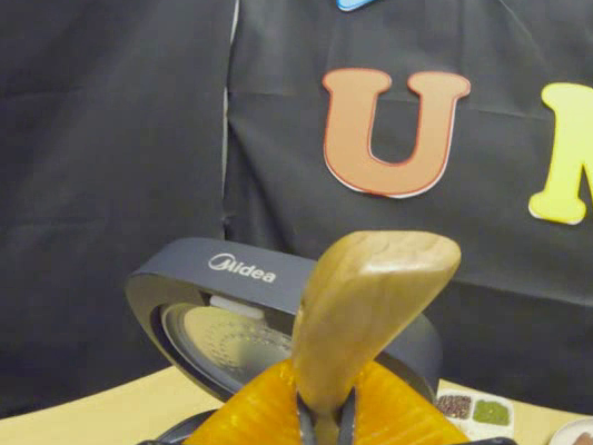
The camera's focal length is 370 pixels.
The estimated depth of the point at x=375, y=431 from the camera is 0.08m.
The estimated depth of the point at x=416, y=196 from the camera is 0.69m.
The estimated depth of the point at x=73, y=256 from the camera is 0.94m.
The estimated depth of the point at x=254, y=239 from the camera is 0.91m.
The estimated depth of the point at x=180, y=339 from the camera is 0.27m.
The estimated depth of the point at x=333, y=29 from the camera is 0.72m.
